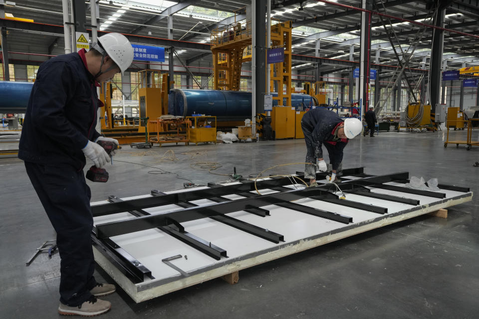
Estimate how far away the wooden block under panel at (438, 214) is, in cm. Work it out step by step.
Endpoints: (430, 213), (447, 214)
Physical size ≈ 19.6 cm
Apparent size = √((447 − 430)² + (214 − 213)²) = 17 px
Focal length ≈ 330 px
Distance = focal length × physical size ÷ apparent size = 330 × 19.6 ÷ 17 = 380.5 cm
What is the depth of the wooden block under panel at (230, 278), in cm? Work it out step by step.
Endpoints: (222, 277), (238, 272)
Physical size ≈ 11.8 cm
Apparent size = √((238 − 222)² + (277 − 272)²) = 17 px
Distance = focal length × physical size ÷ apparent size = 330 × 11.8 ÷ 17 = 229.1 cm
